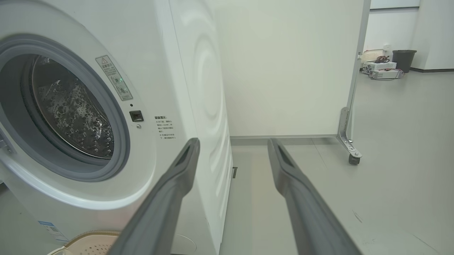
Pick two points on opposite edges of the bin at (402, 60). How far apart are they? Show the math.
Physical size ≈ 30.0 cm
Edge pixels: (392, 60), (411, 61)
Size in the image = √((411 - 392)² + (61 - 60)²) = 19 px
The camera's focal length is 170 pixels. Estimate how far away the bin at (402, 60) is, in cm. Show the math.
Distance = focal length × physical size / size in the image = 170 × 30.0 / 19 = 268.4 cm
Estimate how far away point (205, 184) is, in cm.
42.5
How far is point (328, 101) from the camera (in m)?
0.888
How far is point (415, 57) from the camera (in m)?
2.660
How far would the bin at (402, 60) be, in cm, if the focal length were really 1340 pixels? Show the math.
Distance = focal length × physical size / size in the image = 1340 × 30.0 / 19 = 2115.8 cm
